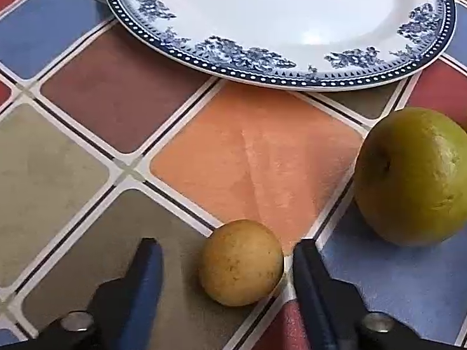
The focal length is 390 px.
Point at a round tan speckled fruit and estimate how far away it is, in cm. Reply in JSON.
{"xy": [239, 262], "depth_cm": 11.5}
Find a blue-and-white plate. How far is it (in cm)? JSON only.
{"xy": [311, 21], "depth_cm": 19.9}
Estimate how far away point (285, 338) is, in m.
0.12
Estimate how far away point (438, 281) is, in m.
0.13
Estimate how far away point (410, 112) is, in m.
0.12
